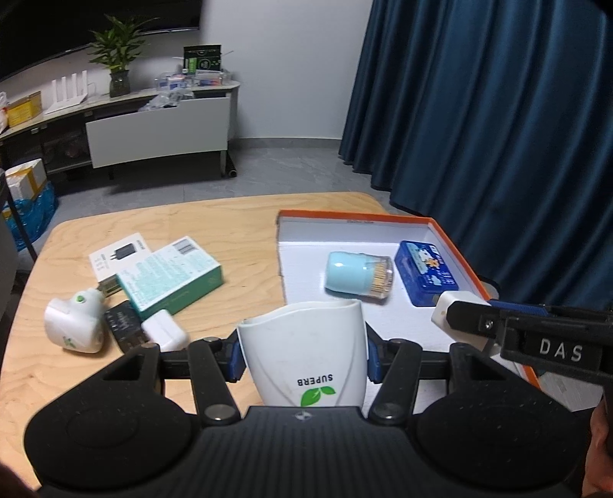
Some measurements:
Input: Depth estimate for the pale wooden worktop at pixel (x=230, y=226), please.
(A) 239 millimetres (B) 1090 millimetres (C) 397 millimetres (D) 658 millimetres
Output: C
Input: What's the distance to the light-blue toothpick holder at pixel (x=358, y=278) from the camera position?
(A) 299 millimetres (B) 419 millimetres
Output: A
Input: How far into the scene is the potted plant at pixel (x=117, y=50), counting from the camera?
(A) 776 millimetres (B) 393 millimetres
Output: A
Input: Figure out whether the white cup at pixel (x=307, y=353) or the green-sided box at pixel (x=171, y=278) is nearer the camera.
(A) the white cup (B) the green-sided box
Output: A
Input: Where along the depth axis is the black remote at pixel (x=123, y=326), counting from the camera?
(A) 227 millimetres (B) 27 millimetres (C) 54 millimetres (D) 111 millimetres
Output: A
Input: Compared with the green button at pixel (x=80, y=298), is the blue tin at pixel (x=425, y=274) farther from the camera?
(A) Yes (B) No
Output: A
Input: Work out how far the white charger box at pixel (x=119, y=255) is from the camera's viewpoint.
(A) 286 millimetres (B) 150 millimetres
Output: A
